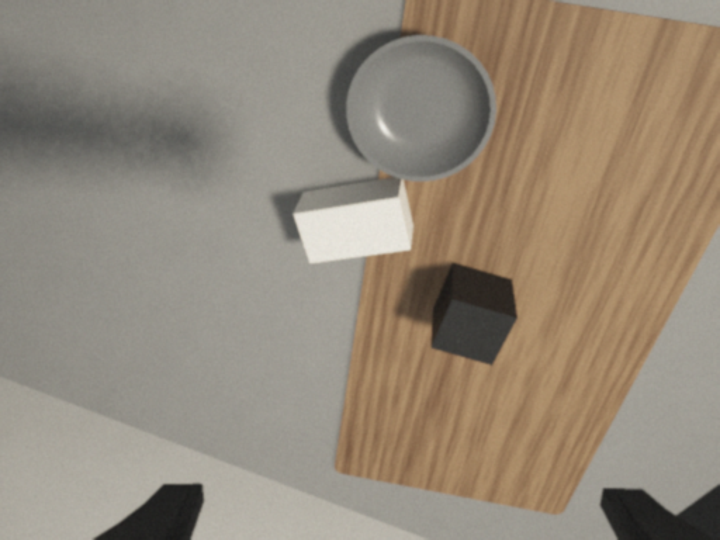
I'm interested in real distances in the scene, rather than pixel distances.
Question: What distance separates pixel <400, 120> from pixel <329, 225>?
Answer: About 0.074 m.

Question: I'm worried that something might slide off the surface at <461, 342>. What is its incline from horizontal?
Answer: About 0°.

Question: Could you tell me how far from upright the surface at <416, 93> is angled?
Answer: About 90°.

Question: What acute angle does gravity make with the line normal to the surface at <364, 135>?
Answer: About 52°.

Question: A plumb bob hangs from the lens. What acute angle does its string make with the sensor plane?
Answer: About 55°.

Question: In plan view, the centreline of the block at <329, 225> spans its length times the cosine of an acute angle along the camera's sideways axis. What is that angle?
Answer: About 14°.

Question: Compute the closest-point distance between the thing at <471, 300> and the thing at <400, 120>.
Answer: About 0.069 m.

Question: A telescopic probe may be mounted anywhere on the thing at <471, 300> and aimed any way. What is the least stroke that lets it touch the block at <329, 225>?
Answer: About 0.038 m.

